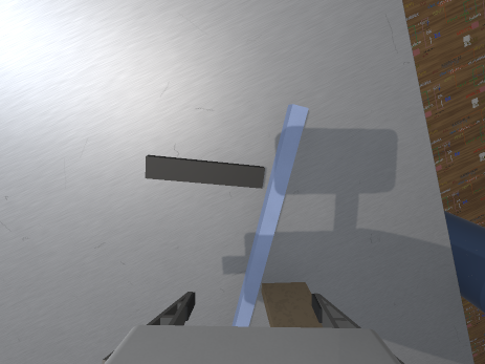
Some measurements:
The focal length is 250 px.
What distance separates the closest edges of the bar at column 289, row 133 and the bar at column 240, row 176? 0.6 centimeters
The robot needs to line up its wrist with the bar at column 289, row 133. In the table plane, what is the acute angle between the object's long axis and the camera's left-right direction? 77°
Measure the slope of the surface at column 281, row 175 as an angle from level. 1°
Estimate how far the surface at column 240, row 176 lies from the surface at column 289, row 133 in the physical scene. 5.4 centimeters
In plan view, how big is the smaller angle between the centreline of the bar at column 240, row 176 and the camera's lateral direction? 7°
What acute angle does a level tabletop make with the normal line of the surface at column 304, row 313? 0°
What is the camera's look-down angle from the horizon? 74°
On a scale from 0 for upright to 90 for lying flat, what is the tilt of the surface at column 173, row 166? 90°
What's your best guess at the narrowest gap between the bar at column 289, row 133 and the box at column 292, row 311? 0.6 centimeters
